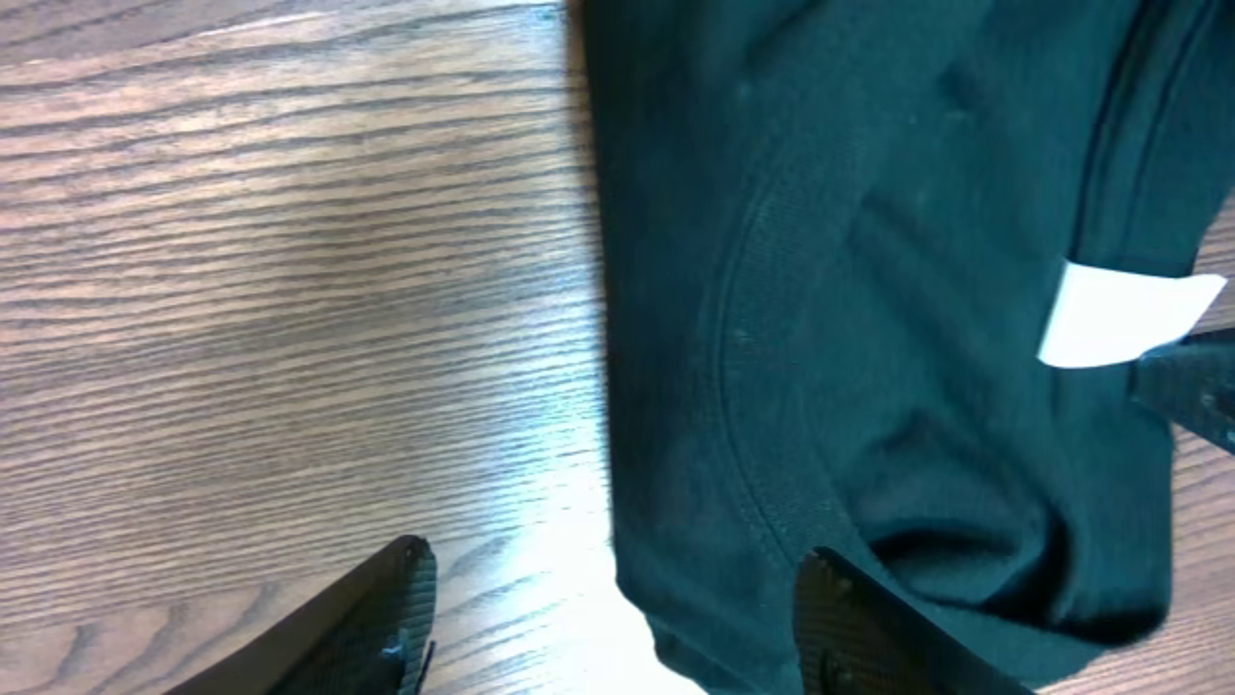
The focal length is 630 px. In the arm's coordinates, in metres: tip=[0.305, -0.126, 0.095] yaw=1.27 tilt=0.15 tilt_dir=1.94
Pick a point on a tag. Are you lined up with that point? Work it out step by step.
Tag: pixel (1125, 311)
Going straight down, the gripper lands at: (576, 337)
Gap right in the image ≈ 0.184 m
Gap up in the image ≈ 0.005 m
Image right, in the arm's axes = (cos(yaw), sin(yaw)) = (cos(1.27), sin(1.27)) = (0.296, 0.955)
Image up, in the arm's axes = (-sin(yaw), cos(yaw)) = (-0.955, 0.296)
Move = gap right · image right + gap up · image up = 0.184 · (0.296, 0.955) + 0.005 · (-0.955, 0.296) = (0.050, 0.177) m
New position = tip + move = (0.305, -0.126) + (0.050, 0.177) = (0.355, 0.051) m
Distance to move = √(0.050² + 0.177²) = 0.184 m
Lined up (within 0.02 m)? 0.184 ≥ 0.02, so no
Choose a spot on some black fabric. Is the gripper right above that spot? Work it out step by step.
Black fabric: pixel (869, 155)
Going straight down, the gripper lands at: (576, 337)
Gap right in the image ≈ 0.082 m
Gap up in the image ≈ 0.055 m
Image right, in the arm's axes = (cos(yaw), sin(yaw)) = (cos(1.27), sin(1.27)) = (0.296, 0.955)
Image up, in the arm's axes = (-sin(yaw), cos(yaw)) = (-0.955, 0.296)
Move = gap right · image right + gap up · image up = 0.082 · (0.296, 0.955) + 0.055 · (-0.955, 0.296) = (-0.028, 0.095) m
New position = tip + move = (0.305, -0.126) + (-0.028, 0.095) = (0.277, -0.031) m
Distance to move = √((-0.028)² + 0.095²) = 0.099 m
Lined up (within 0.02 m)? 0.099 ≥ 0.02, so no
